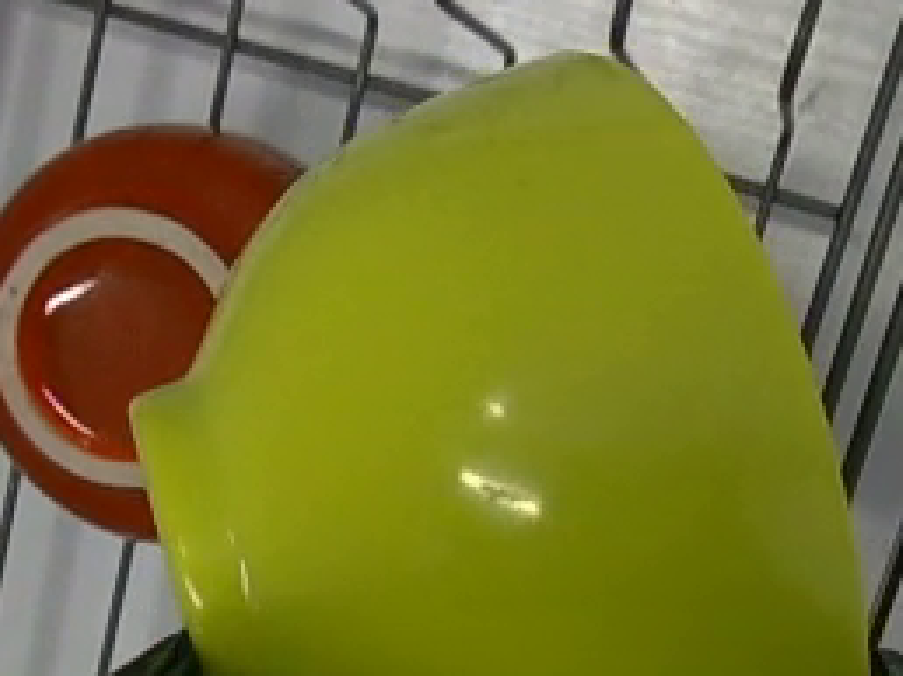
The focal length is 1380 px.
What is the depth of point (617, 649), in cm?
12.6
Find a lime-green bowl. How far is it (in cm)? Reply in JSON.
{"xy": [488, 464], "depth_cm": 12.5}
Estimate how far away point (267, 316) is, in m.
0.14
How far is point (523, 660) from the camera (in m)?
0.13
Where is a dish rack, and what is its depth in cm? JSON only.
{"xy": [831, 33], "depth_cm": 29.7}
